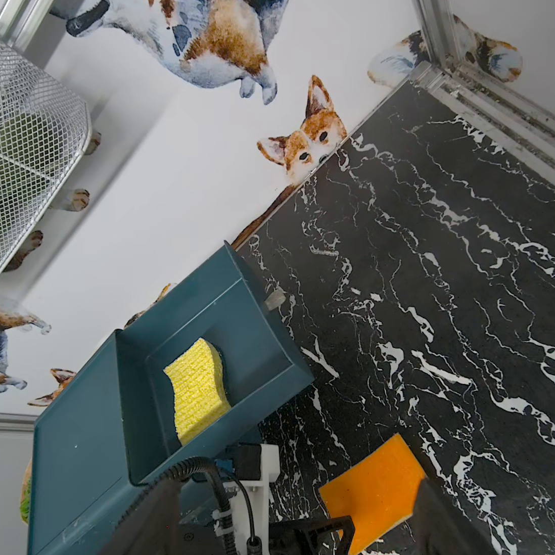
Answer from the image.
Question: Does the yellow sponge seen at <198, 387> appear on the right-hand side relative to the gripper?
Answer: No

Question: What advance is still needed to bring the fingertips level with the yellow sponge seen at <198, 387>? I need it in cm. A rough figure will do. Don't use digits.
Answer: Twenty-five centimetres

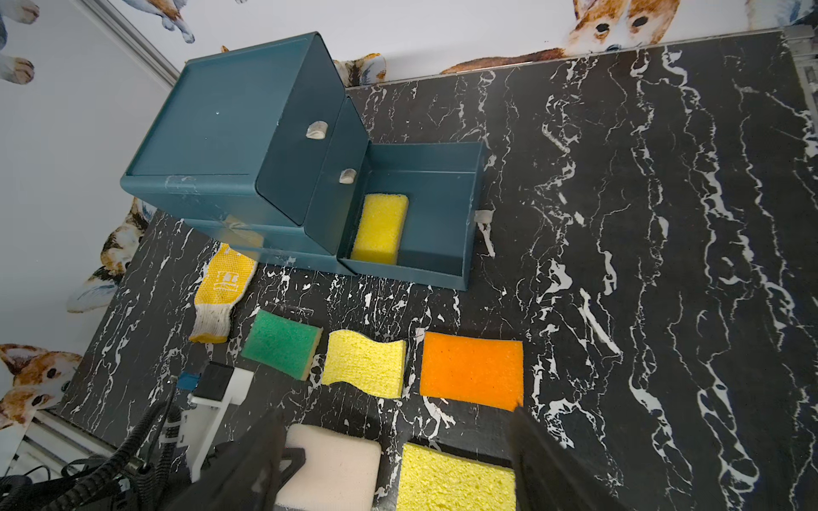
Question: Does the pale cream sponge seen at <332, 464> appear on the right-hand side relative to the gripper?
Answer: No

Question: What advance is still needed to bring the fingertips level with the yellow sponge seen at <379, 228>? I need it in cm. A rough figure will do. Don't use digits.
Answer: Thirty-five centimetres

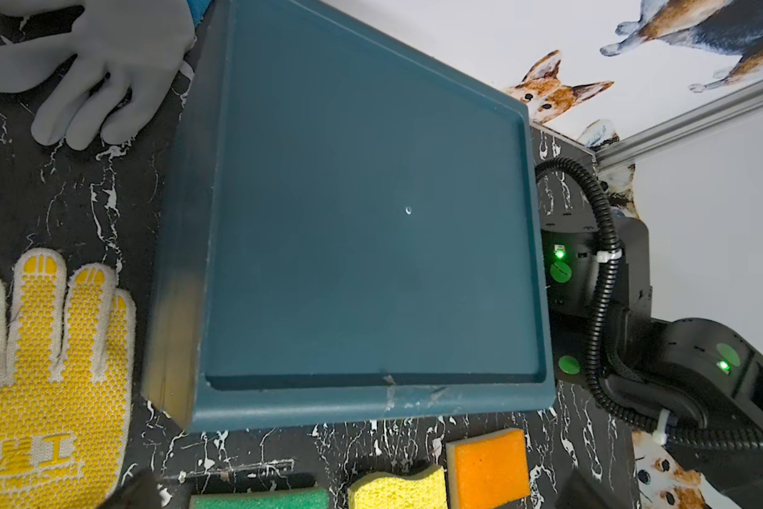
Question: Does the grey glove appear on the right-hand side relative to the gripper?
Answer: No

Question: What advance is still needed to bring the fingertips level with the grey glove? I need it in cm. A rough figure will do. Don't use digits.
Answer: Thirty centimetres

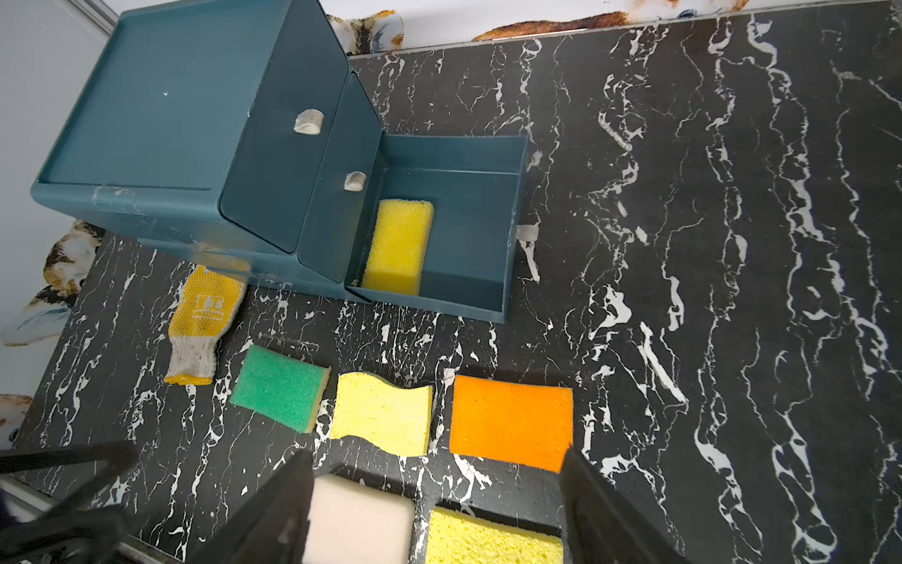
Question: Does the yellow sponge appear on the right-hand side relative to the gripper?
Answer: No

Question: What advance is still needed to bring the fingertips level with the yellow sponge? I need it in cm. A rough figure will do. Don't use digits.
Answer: Thirty centimetres

